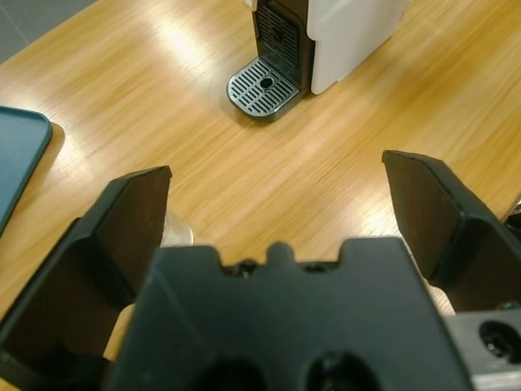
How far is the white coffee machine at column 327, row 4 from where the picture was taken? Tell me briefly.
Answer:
The camera is 25.9 centimetres from the white coffee machine at column 327, row 4.
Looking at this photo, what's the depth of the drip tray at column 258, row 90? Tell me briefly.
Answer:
I'd say 36.6 centimetres.
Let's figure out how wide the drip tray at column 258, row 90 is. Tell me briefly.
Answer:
8.6 centimetres, roughly.
